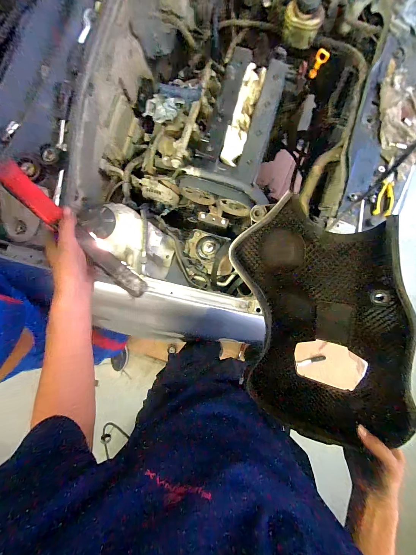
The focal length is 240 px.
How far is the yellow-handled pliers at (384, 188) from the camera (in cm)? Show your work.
Edge pixels: (390, 165), (388, 215)
Actual size across the view ≈ 15.1 cm
Size in pixels = √((390 − 388)² + (215 − 165)²) = 50 px
Depth = focal length × actual size / size in pixels = 240 × 15.1 / 50 = 72.5 cm
